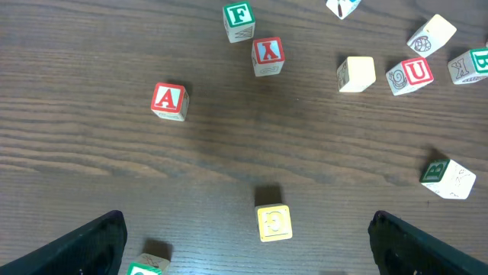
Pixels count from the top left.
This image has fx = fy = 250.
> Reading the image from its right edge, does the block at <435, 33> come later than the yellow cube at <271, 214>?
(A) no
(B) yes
(A)
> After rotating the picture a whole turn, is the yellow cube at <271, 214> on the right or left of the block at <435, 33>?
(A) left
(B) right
(A)
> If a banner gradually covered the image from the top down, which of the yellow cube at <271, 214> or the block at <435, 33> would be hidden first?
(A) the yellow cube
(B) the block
(B)
